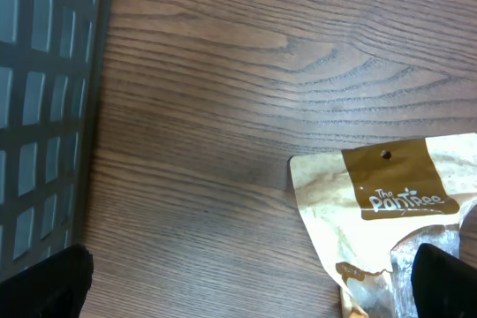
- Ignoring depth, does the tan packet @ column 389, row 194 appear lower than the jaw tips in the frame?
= no
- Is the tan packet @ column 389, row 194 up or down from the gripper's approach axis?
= down
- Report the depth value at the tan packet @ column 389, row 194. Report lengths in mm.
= 213
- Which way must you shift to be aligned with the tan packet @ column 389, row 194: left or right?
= right
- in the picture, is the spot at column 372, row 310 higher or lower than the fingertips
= lower
